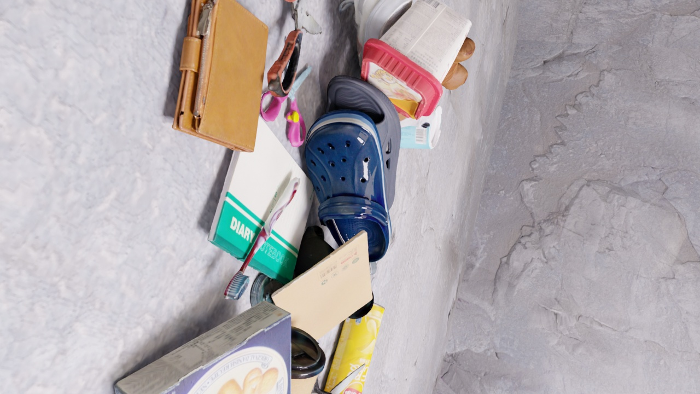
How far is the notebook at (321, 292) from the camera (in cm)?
71.2
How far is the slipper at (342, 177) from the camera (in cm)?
67.6
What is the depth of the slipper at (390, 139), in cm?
74.1
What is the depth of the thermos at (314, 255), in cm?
79.0
